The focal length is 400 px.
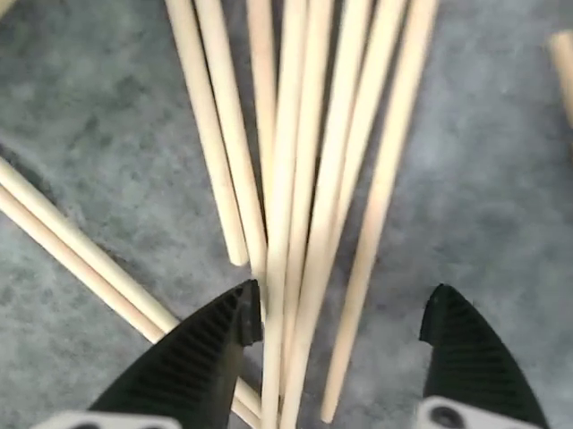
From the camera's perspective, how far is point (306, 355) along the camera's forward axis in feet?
0.440

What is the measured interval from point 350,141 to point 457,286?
0.061m

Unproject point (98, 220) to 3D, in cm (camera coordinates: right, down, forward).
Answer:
(-6.0, 0.2, 12.4)

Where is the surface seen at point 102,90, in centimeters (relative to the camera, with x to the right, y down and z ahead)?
(-5.2, -3.3, 10.9)

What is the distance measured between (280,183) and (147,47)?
0.049 meters

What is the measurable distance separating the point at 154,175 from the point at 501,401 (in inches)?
4.01

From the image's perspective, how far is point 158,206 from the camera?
0.398ft

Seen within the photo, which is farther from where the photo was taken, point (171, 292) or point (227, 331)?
point (171, 292)

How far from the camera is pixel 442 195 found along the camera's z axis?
4.66 inches

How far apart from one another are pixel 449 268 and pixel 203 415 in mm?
85

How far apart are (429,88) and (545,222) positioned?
5.5 cm

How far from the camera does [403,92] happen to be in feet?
0.346

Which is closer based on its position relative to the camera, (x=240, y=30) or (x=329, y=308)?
(x=240, y=30)

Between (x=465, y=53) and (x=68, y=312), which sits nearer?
(x=465, y=53)

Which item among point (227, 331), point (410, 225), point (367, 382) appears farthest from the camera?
point (367, 382)

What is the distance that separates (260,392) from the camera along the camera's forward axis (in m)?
0.149

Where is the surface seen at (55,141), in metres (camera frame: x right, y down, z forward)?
(-0.068, -0.021, 0.114)

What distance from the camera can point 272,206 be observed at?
115 millimetres

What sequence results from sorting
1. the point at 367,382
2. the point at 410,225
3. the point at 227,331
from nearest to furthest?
1. the point at 227,331
2. the point at 410,225
3. the point at 367,382

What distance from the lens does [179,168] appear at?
11.7cm

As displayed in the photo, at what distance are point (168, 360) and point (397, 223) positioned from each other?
0.240 ft

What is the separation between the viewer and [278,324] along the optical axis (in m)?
0.129

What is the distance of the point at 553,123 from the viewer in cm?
11.0
